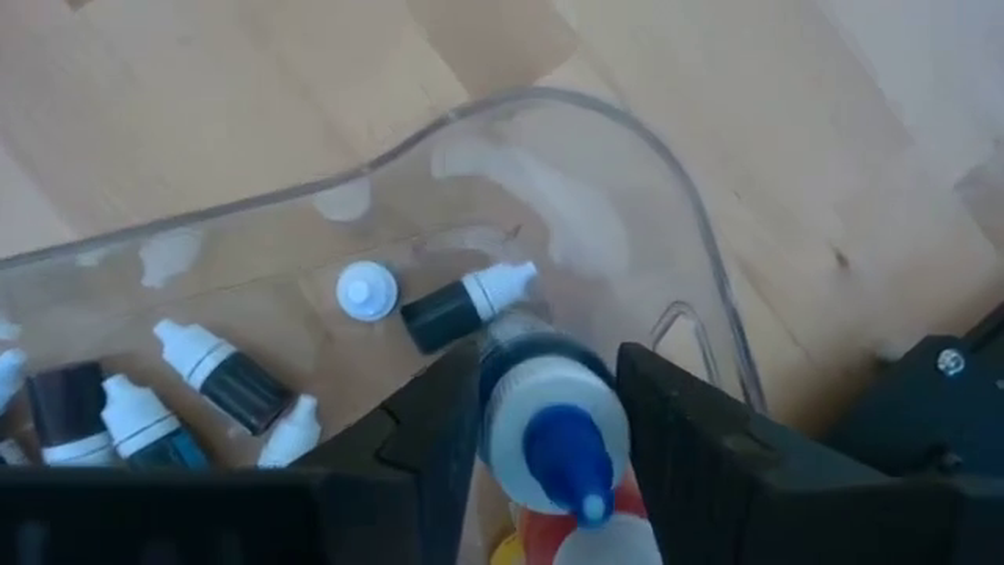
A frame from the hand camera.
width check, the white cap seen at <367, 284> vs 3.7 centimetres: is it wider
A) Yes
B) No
B)
